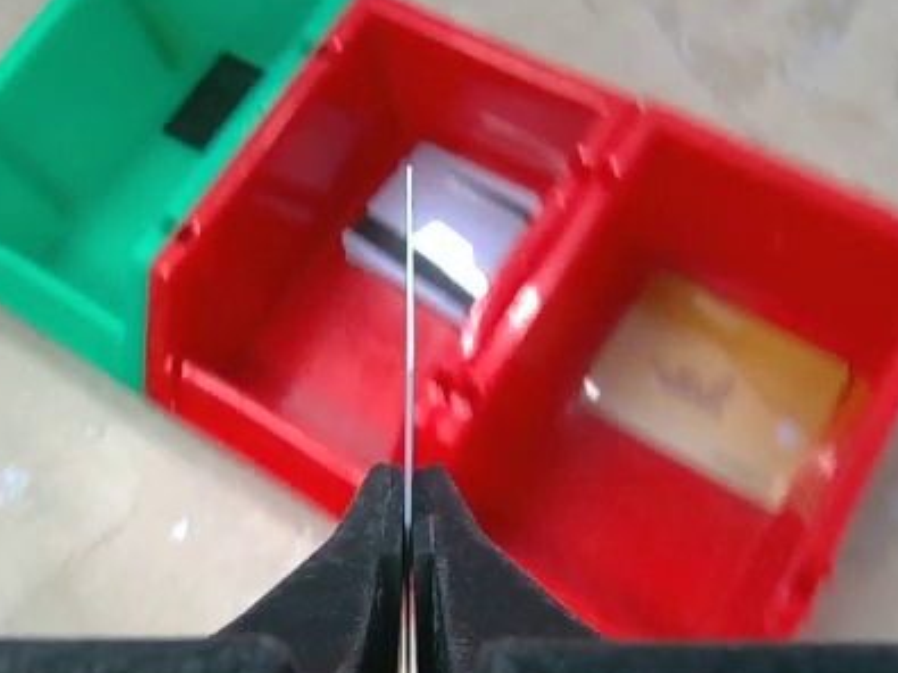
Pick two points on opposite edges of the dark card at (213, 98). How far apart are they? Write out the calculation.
Physical size ≈ 5.1 cm
Endpoints: (180, 142), (244, 60)
Apparent size = √((244 - 180)² + (142 - 60)²) = 104 px
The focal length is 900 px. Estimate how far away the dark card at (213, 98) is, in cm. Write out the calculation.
Distance from the camera = focal length × physical size / apparent size = 900 × 5.1 / 104 = 44.1 cm
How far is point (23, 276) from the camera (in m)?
0.372
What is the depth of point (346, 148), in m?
0.369
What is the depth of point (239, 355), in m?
0.382
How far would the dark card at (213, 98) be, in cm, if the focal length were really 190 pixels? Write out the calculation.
Distance from the camera = focal length × physical size / apparent size = 190 × 5.1 / 104 = 9.3 cm
